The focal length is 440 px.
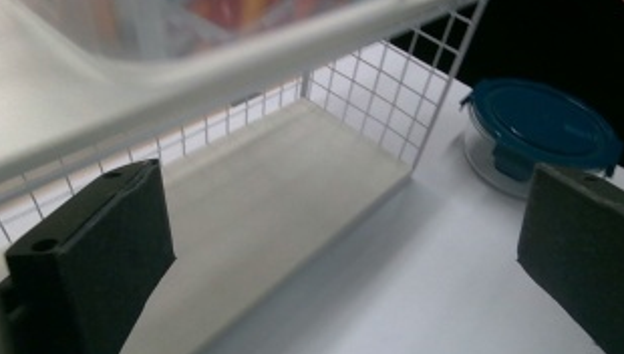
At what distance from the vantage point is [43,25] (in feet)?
0.580

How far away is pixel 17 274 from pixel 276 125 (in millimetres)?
398

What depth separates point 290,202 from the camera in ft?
1.253

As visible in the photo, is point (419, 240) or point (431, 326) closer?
point (431, 326)

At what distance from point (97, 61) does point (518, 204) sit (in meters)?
0.416

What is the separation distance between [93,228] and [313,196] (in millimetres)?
319

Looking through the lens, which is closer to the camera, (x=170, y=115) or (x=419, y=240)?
(x=170, y=115)

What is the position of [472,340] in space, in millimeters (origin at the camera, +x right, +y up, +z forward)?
(121, -124, 324)

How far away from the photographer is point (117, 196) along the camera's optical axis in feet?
0.277

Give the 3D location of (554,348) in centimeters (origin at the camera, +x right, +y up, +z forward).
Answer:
(18.8, -13.3, 32.9)

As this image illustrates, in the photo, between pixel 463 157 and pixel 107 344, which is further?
pixel 463 157

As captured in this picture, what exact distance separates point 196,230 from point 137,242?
0.867ft

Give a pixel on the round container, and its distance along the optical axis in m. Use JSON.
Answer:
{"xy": [542, 129], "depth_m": 0.427}

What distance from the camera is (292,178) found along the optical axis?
0.405 meters

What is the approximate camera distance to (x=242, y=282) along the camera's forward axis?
317 millimetres

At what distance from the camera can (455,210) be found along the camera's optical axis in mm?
427

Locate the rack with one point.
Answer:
[373, 95]

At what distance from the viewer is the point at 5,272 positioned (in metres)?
0.296

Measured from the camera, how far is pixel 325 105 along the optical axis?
507 mm
